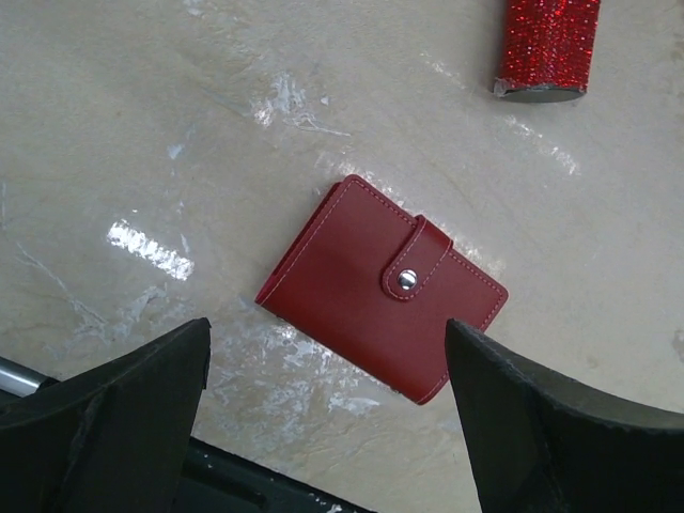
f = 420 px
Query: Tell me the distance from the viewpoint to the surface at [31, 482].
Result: 6.3 cm from the camera.
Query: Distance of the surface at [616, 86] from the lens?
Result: The camera is 21.9 cm from the surface at [616, 86].
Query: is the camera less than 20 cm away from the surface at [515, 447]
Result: yep
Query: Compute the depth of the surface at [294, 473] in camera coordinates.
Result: Looks like 23.4 cm.
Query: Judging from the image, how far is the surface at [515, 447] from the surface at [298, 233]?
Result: Around 14.6 cm.
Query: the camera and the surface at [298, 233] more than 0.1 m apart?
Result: yep
